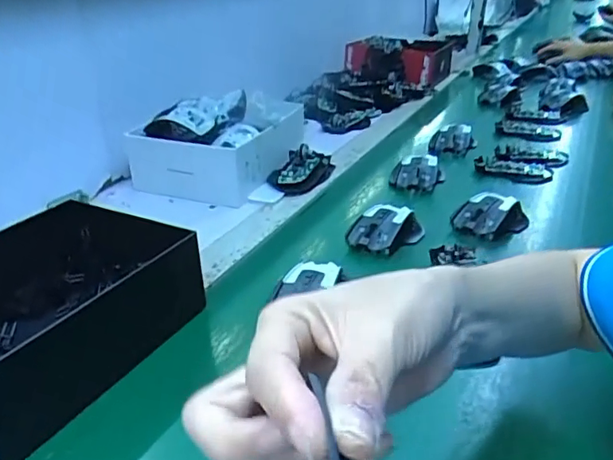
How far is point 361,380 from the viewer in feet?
0.549

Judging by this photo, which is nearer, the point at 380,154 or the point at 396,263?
the point at 396,263

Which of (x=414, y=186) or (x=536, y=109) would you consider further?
(x=536, y=109)

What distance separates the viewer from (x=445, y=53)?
136.1 cm

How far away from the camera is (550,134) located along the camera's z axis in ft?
3.253

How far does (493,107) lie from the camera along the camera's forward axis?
45.49 inches

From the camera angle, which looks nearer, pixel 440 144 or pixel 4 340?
pixel 4 340

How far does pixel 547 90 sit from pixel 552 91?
0.017 metres

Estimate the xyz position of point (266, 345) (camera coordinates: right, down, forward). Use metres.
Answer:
(-0.014, 0.040, 0.188)

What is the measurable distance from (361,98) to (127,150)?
53.2cm

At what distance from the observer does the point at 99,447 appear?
0.429m

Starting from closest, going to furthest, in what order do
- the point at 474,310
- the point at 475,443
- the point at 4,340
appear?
the point at 474,310
the point at 475,443
the point at 4,340

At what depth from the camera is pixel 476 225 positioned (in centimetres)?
66.8

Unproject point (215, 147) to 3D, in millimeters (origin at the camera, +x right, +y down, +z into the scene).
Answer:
(-123, -111, 730)

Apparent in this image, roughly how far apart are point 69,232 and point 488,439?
457mm

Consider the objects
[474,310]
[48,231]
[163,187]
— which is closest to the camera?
[474,310]

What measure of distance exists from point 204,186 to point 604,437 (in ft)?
1.833

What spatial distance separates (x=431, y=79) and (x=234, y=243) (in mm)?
892

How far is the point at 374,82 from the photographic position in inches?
46.11

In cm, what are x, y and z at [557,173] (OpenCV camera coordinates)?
(40.2, -9.1, 86.6)

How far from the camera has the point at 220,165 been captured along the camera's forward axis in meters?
0.740

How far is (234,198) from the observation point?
76.1 cm

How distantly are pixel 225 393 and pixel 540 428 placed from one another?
322 millimetres
